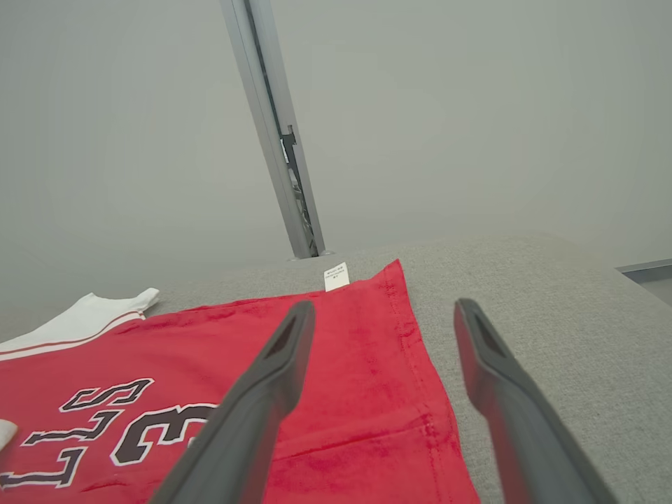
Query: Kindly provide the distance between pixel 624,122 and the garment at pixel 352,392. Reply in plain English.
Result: Roughly 77.5 cm.
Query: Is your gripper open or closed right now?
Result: My gripper is open, with a clear gap between its two fingers.
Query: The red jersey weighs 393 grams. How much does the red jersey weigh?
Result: 393 grams
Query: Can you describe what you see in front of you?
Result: A red sports jersey with dark, white-edged lettering and white trim lies spread on a grey, fabric-like surface. Behind it are pale grey panels with a metal upright between them. My two dark gripper fingers reach into view from the bottom.
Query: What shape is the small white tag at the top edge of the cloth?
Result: The tag is roughly rectangular.
